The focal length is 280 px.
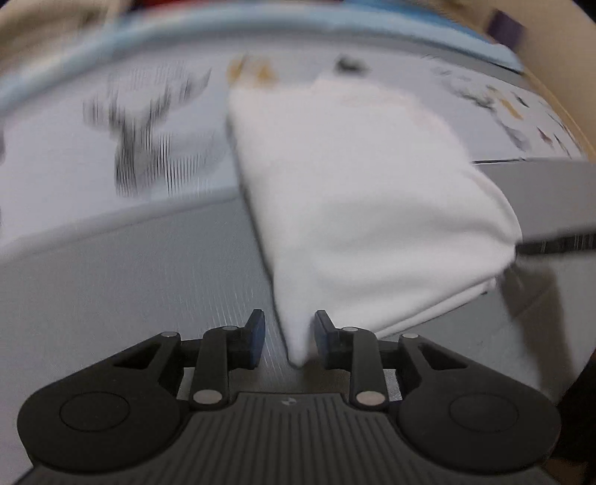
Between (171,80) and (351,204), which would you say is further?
(171,80)

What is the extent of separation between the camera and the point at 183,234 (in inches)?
8.17

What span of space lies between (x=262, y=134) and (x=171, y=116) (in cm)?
14.3

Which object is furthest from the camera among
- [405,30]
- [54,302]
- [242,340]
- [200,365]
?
[405,30]

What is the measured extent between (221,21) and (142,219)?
18.74 inches

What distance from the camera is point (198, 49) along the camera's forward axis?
13.93 inches

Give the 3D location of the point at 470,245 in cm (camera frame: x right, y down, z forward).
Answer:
(15.3, -0.4, 20.2)

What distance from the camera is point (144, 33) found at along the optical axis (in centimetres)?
36.3

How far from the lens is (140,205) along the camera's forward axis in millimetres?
214

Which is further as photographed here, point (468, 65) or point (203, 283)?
point (468, 65)

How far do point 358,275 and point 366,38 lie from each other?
22.36 inches

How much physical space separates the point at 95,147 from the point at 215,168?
0.156 metres

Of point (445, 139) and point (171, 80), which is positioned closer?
point (445, 139)

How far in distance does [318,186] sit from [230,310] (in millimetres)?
105

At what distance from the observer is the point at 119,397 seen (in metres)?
0.053

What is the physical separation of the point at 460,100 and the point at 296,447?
0.558 m

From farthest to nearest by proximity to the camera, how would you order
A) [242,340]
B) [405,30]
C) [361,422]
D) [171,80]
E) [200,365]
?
[405,30] → [171,80] → [242,340] → [200,365] → [361,422]

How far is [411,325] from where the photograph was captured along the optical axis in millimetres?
184

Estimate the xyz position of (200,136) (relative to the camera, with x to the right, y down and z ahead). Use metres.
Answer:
(-0.093, -0.116, 0.257)

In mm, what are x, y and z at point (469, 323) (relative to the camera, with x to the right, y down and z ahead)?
(154, 63, 199)

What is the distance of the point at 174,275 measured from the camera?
0.192 m

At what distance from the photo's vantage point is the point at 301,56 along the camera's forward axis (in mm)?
366

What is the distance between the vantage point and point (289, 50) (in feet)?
1.227
